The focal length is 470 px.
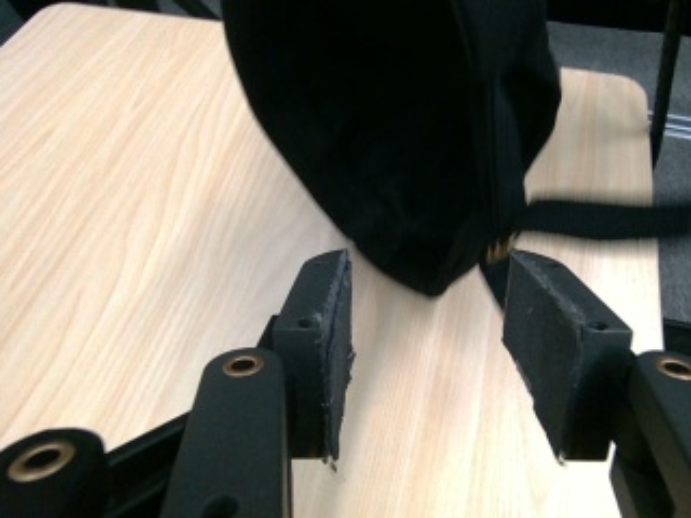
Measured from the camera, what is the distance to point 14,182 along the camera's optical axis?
39.0cm

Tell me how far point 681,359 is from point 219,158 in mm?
363

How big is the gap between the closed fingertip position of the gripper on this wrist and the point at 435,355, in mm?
181

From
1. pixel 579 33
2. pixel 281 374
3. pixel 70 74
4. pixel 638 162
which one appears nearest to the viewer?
pixel 281 374

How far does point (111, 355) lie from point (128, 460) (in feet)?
0.873

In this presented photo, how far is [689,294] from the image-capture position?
974 millimetres

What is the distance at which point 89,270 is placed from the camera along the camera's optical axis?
0.337 metres

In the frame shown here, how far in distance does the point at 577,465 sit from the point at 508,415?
4.3cm

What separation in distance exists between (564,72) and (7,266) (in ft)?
1.529

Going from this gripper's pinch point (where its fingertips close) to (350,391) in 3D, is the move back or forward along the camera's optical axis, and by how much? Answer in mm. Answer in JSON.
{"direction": "forward", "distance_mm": 164}

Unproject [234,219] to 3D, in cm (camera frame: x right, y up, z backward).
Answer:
(-7.9, 2.9, -34.9)

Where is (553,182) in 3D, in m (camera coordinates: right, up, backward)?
(0.158, 0.058, -0.341)

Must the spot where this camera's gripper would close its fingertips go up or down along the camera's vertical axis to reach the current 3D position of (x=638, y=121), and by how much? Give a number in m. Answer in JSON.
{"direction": "up", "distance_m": 0.122}

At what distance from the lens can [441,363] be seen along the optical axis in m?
0.279

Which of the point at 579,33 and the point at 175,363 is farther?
the point at 579,33

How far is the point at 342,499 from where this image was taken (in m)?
0.248

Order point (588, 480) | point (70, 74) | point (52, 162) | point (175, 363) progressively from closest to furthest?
point (588, 480)
point (175, 363)
point (52, 162)
point (70, 74)

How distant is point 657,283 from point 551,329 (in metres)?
0.273

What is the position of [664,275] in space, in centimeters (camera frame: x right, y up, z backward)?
(72.7, -3.7, -100.2)

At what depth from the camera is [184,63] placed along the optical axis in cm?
45.2

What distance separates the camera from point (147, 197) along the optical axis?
1.205 feet

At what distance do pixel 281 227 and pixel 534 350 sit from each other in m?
0.269

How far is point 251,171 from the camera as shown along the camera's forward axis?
0.373 metres

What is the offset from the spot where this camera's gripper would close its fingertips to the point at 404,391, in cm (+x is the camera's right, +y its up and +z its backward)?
(1.5, -7.0, -16.1)

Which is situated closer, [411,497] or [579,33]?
[411,497]

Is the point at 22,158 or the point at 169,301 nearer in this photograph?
the point at 169,301

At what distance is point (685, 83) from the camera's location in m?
1.310
